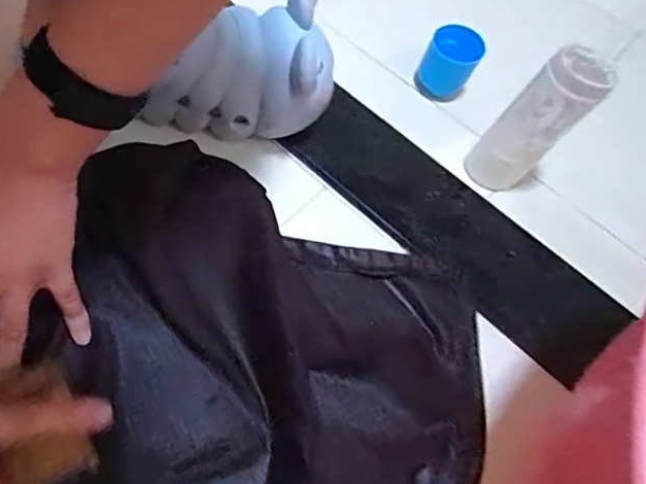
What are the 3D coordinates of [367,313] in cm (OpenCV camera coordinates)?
(2.9, 5.0, 45.5)

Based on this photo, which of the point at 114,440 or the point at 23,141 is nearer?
the point at 23,141

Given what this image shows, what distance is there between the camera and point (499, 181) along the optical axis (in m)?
0.63

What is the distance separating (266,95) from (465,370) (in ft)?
0.78

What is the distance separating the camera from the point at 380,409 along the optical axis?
0.42 metres

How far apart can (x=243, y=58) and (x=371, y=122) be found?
0.14 metres

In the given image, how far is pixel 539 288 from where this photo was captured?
1.603 ft

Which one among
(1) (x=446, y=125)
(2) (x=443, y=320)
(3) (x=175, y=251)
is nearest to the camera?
(3) (x=175, y=251)

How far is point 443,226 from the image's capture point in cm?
50.2

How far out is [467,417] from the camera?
0.44 m

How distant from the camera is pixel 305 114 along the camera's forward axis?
45.7 cm

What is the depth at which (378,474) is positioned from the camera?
1.334 feet

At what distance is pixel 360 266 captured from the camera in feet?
1.53

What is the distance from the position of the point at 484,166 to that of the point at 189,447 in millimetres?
404

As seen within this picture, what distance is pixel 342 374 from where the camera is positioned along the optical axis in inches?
16.86

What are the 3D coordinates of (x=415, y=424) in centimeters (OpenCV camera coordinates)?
(5.6, 11.7, 42.6)

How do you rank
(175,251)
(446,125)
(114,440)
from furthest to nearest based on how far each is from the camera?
(446,125)
(175,251)
(114,440)

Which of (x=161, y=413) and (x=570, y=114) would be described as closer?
(x=161, y=413)

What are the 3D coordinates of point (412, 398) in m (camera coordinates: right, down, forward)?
(0.056, 0.102, 0.434)

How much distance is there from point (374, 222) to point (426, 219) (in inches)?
1.62

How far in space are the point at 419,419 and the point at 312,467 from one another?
0.08 metres

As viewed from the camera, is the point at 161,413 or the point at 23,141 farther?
the point at 161,413

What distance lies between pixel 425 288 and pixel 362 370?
82 mm
